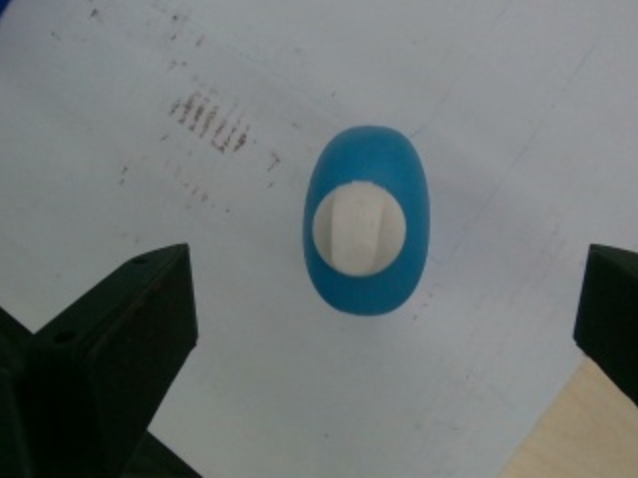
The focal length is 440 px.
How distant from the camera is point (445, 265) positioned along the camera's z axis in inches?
12.89

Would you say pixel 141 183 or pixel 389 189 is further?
pixel 141 183

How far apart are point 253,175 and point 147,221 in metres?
0.099

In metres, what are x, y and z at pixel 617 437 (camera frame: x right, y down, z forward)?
(0.215, 0.143, 0.300)

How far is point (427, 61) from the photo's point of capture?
336 millimetres

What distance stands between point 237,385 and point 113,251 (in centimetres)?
15.5

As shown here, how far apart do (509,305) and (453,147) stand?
0.127 meters

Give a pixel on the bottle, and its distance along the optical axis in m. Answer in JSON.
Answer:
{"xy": [369, 233], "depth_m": 0.143}

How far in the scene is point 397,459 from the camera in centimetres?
32.8

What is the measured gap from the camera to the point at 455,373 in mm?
323

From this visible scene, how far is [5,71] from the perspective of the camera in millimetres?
404

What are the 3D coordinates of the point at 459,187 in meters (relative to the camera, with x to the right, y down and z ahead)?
(0.108, -0.040, 0.328)

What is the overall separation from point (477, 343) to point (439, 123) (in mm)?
171

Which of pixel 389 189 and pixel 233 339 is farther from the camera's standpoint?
pixel 233 339

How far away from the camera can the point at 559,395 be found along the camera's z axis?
30.9cm

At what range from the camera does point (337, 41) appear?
0.349m

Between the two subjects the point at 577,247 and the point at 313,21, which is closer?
the point at 577,247

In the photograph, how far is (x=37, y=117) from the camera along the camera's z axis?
0.397m
